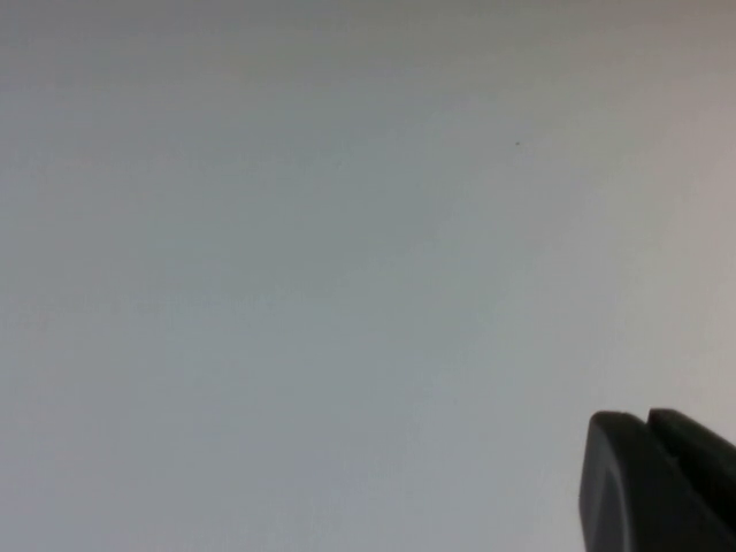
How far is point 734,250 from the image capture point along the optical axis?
501 mm

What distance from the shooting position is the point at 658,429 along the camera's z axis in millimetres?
103
